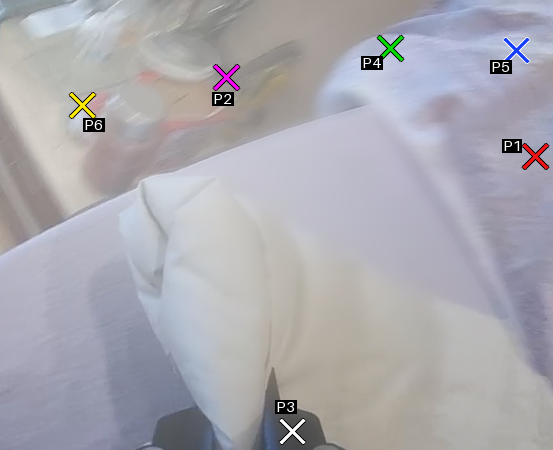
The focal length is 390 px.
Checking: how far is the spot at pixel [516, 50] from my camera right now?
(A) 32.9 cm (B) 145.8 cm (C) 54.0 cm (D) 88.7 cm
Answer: (A) 32.9 cm
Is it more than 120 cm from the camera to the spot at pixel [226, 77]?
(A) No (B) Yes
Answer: (A) No
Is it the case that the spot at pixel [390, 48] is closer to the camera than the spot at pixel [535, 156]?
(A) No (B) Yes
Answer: (A) No
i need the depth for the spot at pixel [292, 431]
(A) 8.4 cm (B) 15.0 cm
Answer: (A) 8.4 cm
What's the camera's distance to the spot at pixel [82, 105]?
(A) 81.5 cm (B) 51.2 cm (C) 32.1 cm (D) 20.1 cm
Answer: (B) 51.2 cm
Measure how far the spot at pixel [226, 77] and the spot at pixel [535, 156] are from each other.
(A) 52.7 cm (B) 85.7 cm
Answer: (A) 52.7 cm
